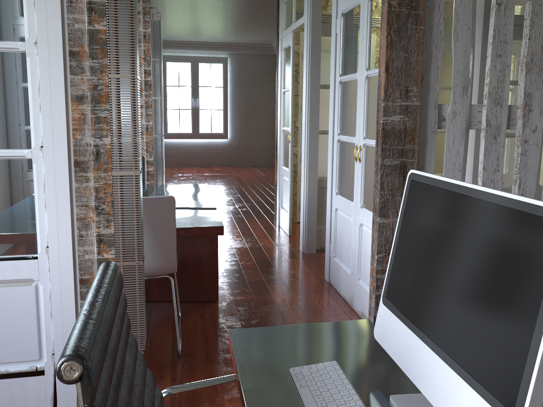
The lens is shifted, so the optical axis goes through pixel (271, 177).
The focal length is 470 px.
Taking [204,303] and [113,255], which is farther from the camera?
[204,303]

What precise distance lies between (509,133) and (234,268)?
261cm

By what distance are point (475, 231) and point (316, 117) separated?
11.8 feet

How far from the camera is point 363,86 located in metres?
3.01

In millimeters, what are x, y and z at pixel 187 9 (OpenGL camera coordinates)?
(-1366, 2740, -7678)

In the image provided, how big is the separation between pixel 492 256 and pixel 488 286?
5 cm

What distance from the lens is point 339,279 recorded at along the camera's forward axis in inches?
139

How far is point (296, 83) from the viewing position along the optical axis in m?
5.58

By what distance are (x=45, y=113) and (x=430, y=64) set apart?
1.68 metres

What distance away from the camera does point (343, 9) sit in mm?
3341

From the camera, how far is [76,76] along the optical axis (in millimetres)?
1905

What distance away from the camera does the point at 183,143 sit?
11.5 metres

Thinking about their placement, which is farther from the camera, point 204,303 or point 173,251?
point 204,303

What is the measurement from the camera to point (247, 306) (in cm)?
329

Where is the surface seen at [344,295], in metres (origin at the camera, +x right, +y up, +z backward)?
(0.53, -0.86, -3.41)

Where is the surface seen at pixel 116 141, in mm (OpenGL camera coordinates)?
(-653, 152, -1975)

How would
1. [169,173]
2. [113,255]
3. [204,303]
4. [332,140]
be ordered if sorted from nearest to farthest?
[113,255] → [204,303] → [332,140] → [169,173]

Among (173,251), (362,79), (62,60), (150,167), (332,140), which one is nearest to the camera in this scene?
(62,60)

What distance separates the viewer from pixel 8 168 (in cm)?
194

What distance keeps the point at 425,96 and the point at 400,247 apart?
4.14ft

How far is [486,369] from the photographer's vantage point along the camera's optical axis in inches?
29.8

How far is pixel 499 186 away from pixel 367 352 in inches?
56.9

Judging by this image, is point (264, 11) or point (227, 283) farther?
point (264, 11)
